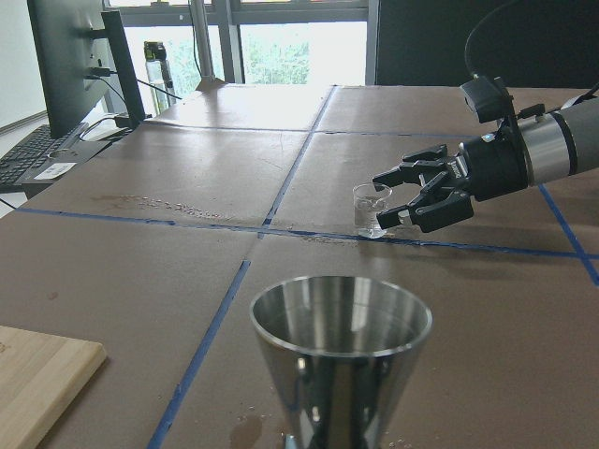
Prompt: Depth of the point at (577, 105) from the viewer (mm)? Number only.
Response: 458

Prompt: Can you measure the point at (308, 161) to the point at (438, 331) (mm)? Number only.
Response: 448

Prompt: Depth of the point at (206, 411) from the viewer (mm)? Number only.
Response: 360

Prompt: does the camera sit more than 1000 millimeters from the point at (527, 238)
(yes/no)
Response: No.

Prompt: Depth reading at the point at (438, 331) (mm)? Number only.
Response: 426

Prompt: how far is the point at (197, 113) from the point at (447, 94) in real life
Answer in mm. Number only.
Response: 646

